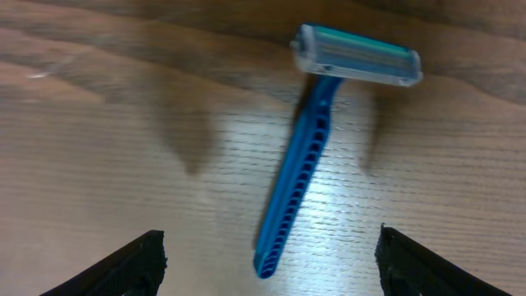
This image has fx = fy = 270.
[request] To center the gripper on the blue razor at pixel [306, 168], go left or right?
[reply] Right.
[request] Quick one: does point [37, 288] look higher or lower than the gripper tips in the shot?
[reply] Lower.
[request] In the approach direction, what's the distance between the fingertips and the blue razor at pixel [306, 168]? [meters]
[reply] ~0.020 m.
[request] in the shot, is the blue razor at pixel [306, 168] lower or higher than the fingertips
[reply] Higher.
